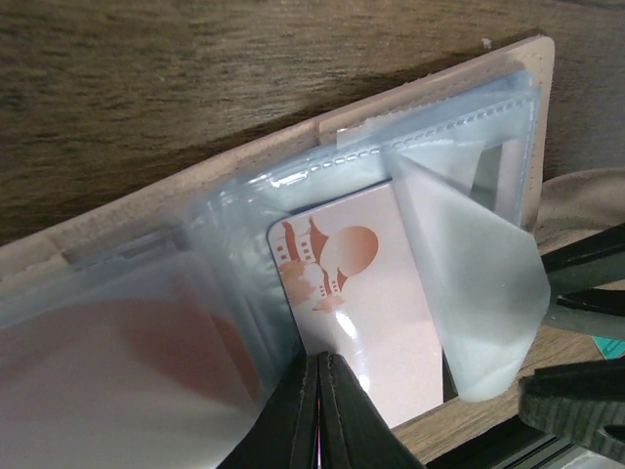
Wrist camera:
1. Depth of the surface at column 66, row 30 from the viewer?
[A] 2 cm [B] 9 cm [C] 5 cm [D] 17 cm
C
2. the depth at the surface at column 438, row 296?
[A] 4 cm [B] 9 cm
B
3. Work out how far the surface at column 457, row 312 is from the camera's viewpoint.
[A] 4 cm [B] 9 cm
B
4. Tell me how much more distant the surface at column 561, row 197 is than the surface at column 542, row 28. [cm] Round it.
2 cm
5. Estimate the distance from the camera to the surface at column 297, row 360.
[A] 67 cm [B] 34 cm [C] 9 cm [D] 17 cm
C
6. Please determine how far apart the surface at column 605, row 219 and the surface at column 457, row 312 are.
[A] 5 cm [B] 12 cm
A
